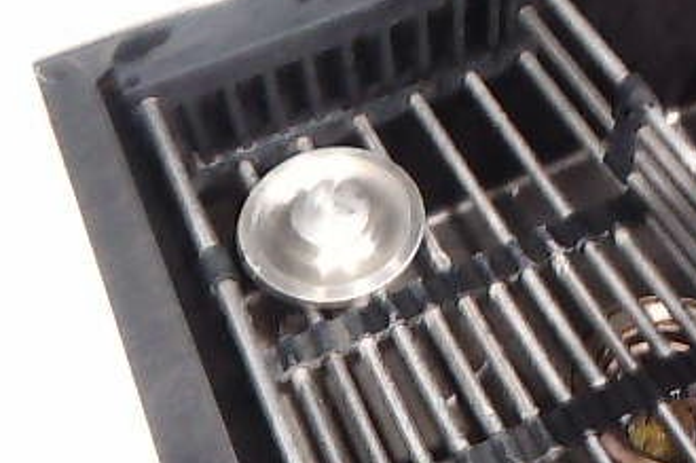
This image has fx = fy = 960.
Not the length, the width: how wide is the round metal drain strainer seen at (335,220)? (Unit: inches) roughly 3.4 inches
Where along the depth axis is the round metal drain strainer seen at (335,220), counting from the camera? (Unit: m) About 0.433 metres from the camera.
